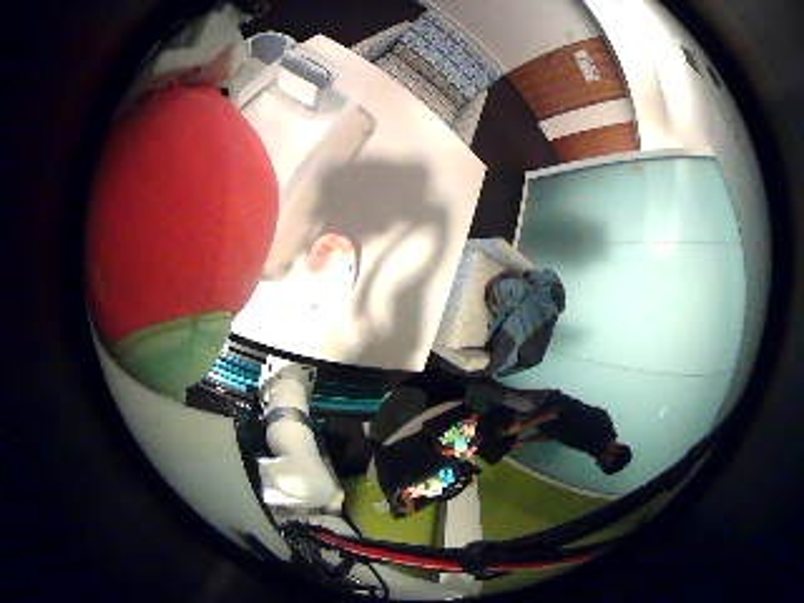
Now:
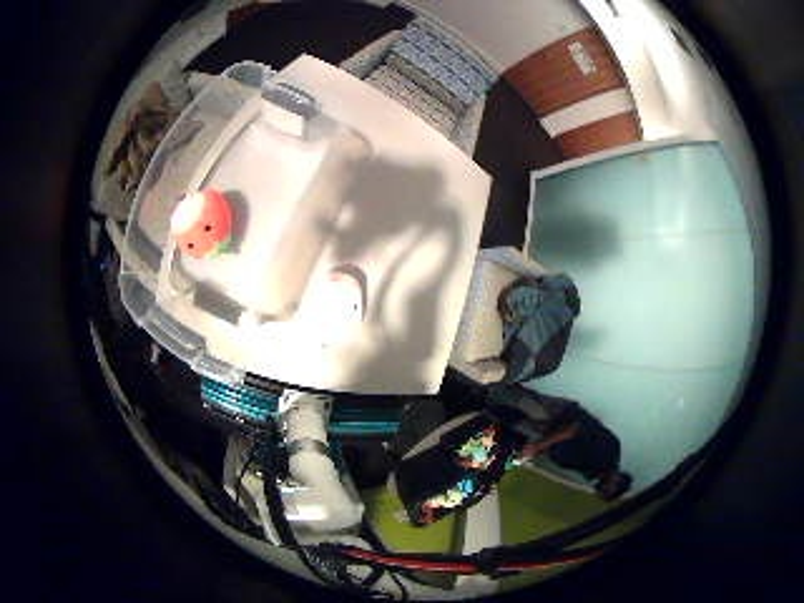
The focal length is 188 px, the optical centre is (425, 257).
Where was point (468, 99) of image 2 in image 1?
[470, 93]
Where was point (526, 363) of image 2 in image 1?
[509, 354]
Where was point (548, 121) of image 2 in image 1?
[547, 124]
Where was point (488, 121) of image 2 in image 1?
[487, 118]
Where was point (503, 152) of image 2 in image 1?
[499, 150]
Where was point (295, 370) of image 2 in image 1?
[281, 333]
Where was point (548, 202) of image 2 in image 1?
[541, 202]
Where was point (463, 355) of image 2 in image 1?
[447, 341]
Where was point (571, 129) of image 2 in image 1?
[569, 134]
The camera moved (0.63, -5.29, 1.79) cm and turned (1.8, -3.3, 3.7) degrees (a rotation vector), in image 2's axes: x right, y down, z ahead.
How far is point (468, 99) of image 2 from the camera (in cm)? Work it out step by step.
Same point in image 1: (470, 93)
Lens distortion: too large to triangulate
Depth by eye ≈ 102.6 cm
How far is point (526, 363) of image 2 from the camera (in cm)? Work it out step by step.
Same point in image 1: (509, 354)
Lens distortion: too large to triangulate
Depth by eye ≈ 105.4 cm
